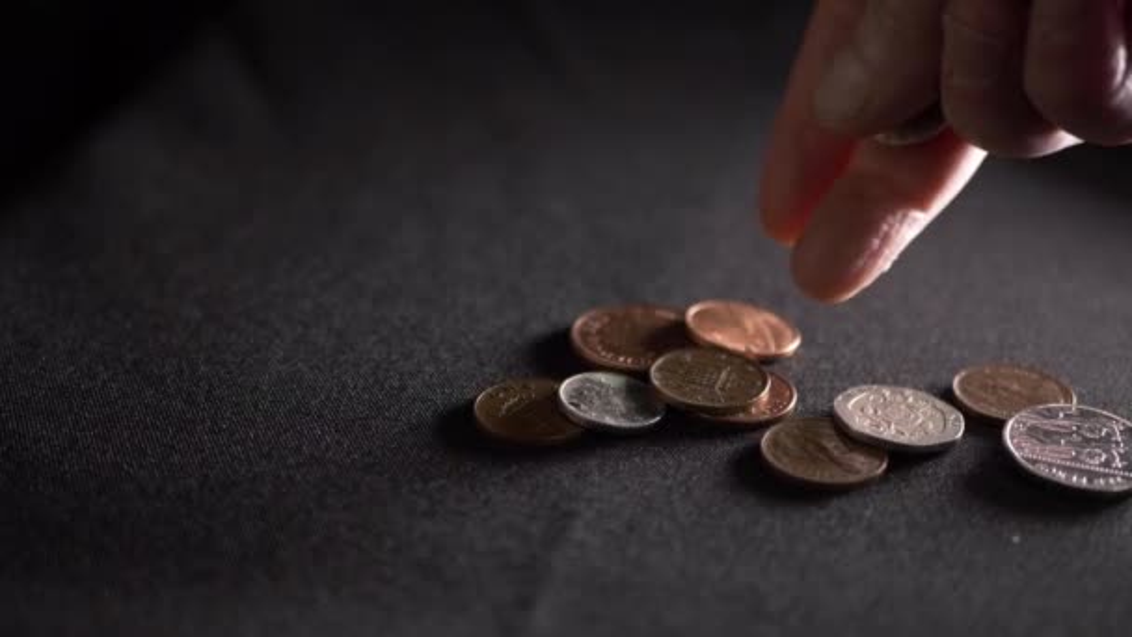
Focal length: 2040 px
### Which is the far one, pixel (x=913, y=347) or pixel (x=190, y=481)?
Pixel (x=913, y=347)

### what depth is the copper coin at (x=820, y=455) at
0.329 meters

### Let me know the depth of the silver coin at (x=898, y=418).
0.339 meters

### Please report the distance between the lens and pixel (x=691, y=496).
0.321 meters

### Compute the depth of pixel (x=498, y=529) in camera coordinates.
0.313 meters

